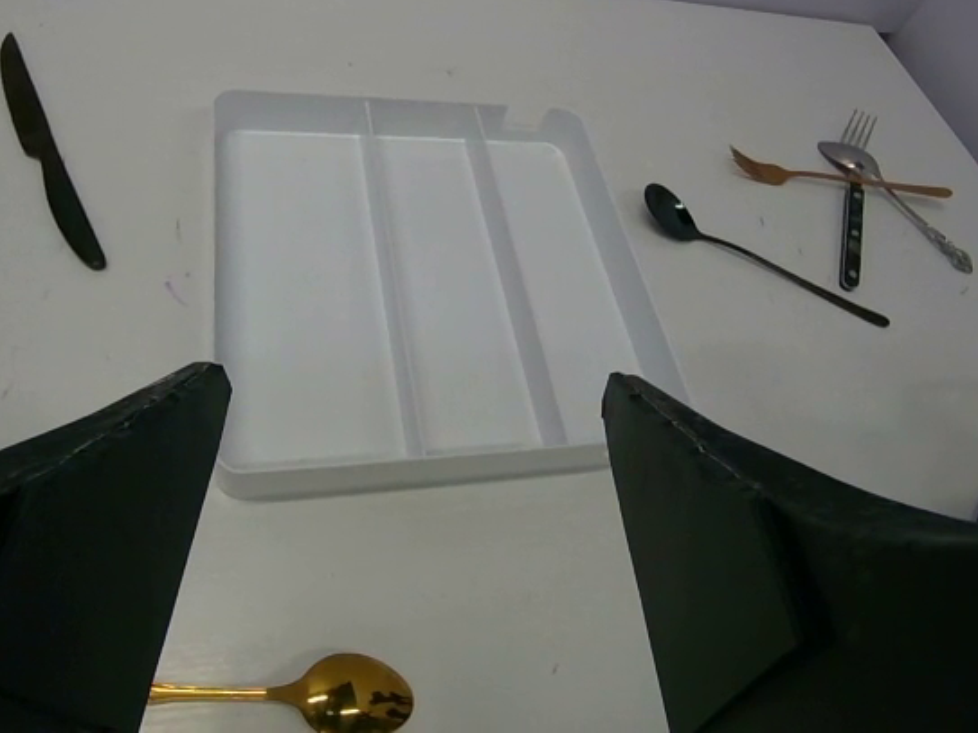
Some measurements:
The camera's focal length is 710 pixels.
After the black spoon at (674, 218) and the gold spoon at (350, 692) trade places, the gold spoon at (350, 692) ends up on which side of where it started in the image, left or right?
a) right
b) left
=> a) right
Asked to hand over the left-hand one of the two as seen in the picture, which would you give, the black spoon at (674, 218) or the gold spoon at (350, 692)?
a) the gold spoon
b) the black spoon
=> a) the gold spoon
Scanning the camera image from right to left, does the dark blue knife at (26, 107) show up earlier than the gripper?
a) yes
b) no
=> b) no
A shout from the camera bounces off each object. Which of the dark blue knife at (26, 107) or the gold spoon at (350, 692) sends its echo back slower?
a) the dark blue knife
b) the gold spoon
=> a) the dark blue knife
